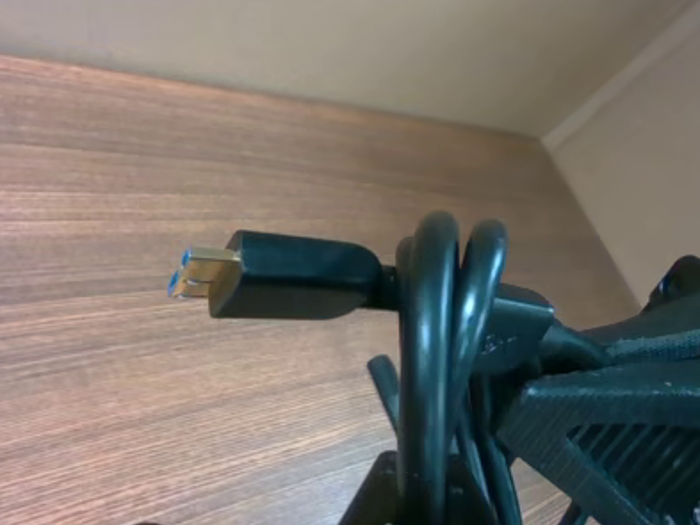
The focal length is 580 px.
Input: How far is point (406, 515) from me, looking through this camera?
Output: 7.6 cm
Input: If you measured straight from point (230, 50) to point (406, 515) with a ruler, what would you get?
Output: 58.8 cm
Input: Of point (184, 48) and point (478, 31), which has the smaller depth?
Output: point (184, 48)
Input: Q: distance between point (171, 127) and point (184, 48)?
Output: 8.0 cm
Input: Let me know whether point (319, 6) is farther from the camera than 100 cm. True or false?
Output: false
